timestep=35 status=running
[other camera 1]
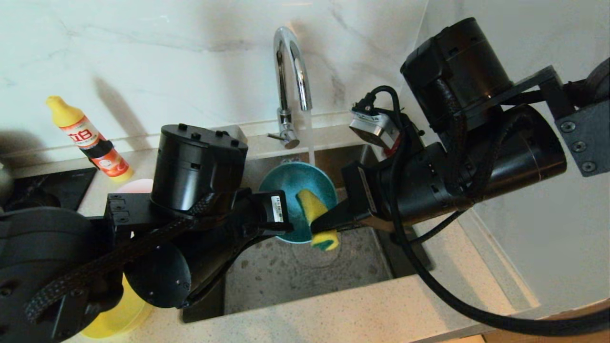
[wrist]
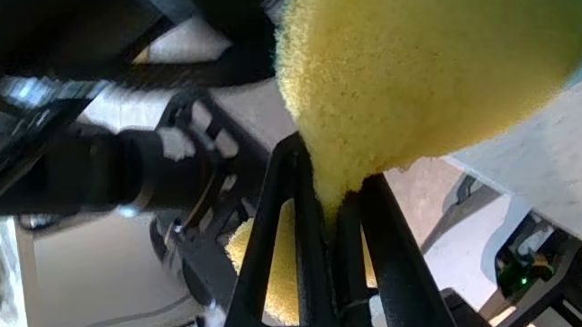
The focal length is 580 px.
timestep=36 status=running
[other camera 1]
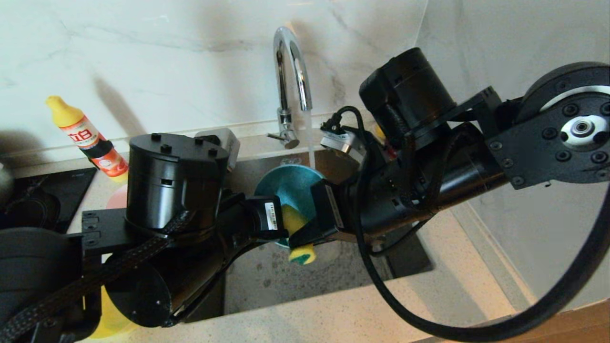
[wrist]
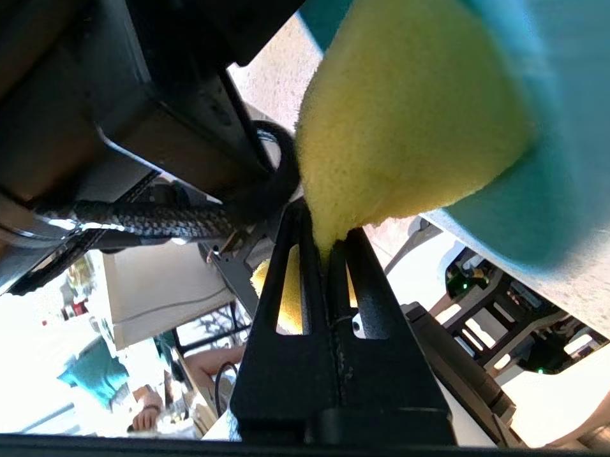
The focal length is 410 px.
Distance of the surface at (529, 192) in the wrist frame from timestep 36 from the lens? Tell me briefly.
I'd say 26.4 cm.

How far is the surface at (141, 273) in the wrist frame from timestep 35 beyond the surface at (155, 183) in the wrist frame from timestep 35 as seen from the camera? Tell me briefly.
Depth difference is 127.5 cm.

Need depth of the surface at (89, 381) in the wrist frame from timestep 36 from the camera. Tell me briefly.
It's 376.2 cm away.

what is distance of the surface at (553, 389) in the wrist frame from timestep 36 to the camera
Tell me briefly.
Roughly 94.8 cm.

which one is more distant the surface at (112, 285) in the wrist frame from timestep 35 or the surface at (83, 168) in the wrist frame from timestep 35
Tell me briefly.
That's the surface at (112, 285) in the wrist frame from timestep 35.

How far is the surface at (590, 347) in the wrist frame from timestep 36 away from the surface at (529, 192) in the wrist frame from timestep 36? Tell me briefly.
Roughly 82.2 cm.

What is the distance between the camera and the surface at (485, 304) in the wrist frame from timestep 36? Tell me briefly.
Roughly 93.0 cm.

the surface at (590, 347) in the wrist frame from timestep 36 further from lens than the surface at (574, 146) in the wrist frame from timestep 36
Yes

